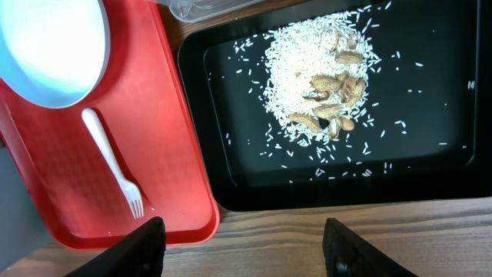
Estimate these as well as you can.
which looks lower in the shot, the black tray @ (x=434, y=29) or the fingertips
the fingertips
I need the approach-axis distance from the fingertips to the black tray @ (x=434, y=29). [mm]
163
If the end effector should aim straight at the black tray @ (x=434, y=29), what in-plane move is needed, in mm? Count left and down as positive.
[-165, -67]
